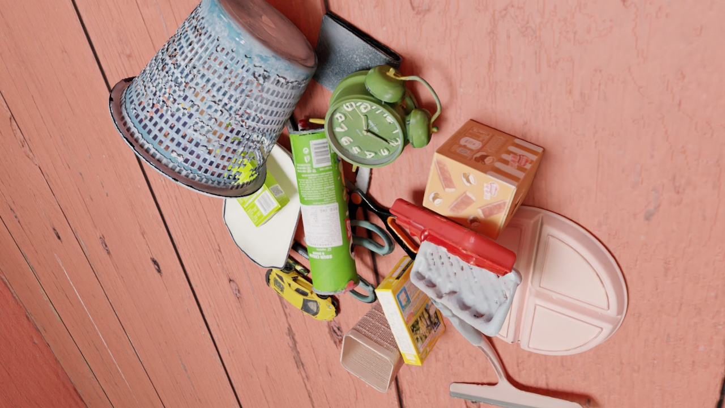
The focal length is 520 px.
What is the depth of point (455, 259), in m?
0.578
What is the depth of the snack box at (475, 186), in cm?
58.7
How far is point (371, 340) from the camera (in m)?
0.789
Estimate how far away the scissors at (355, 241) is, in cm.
81.2
